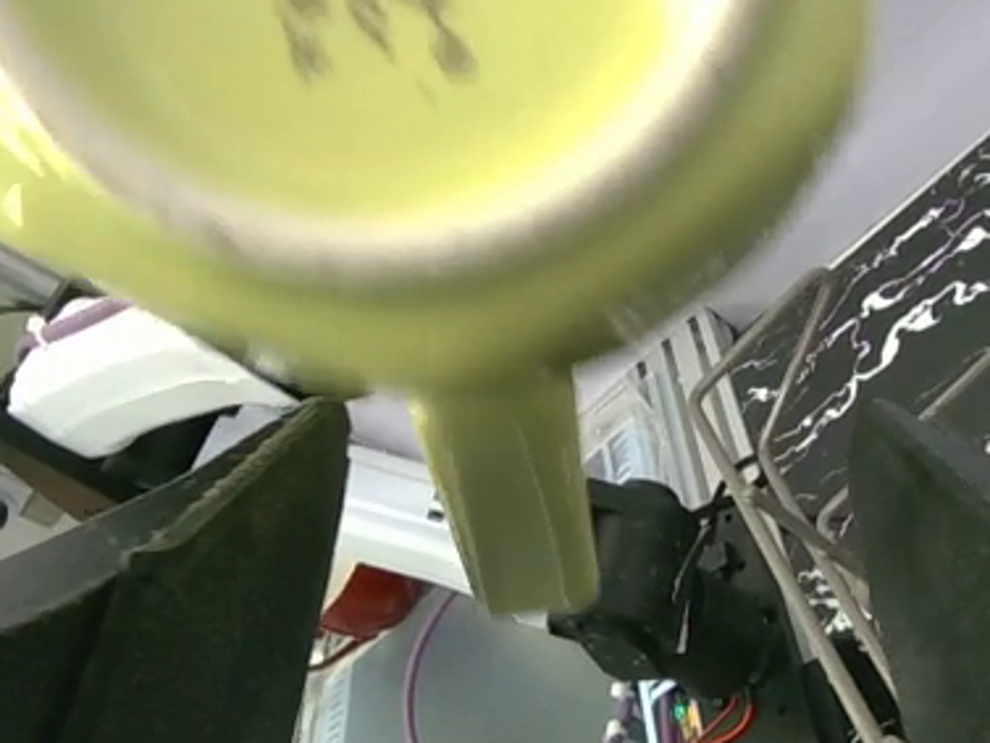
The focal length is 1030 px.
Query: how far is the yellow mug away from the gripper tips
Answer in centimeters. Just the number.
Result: 9.8
